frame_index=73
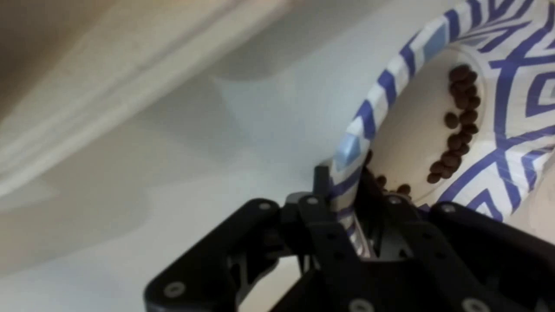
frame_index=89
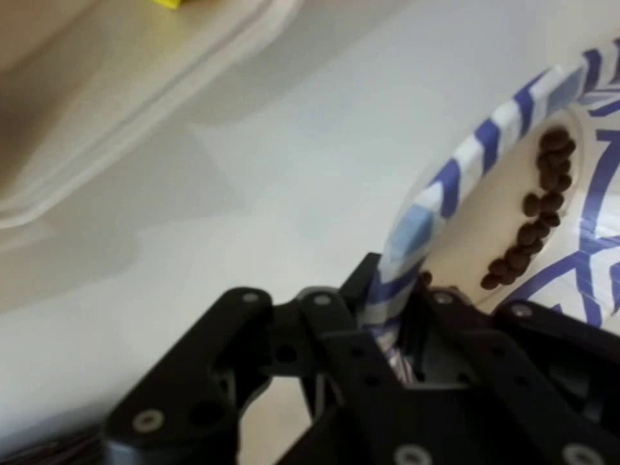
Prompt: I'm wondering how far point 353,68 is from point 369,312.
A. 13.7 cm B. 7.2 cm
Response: A

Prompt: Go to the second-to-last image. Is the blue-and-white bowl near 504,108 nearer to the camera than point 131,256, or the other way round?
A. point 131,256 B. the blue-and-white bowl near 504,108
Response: A

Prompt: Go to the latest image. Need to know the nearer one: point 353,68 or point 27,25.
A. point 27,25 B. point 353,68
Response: A

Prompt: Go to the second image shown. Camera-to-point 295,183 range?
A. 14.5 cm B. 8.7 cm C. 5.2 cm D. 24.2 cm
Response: D

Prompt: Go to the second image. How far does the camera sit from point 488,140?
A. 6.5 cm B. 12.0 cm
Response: B

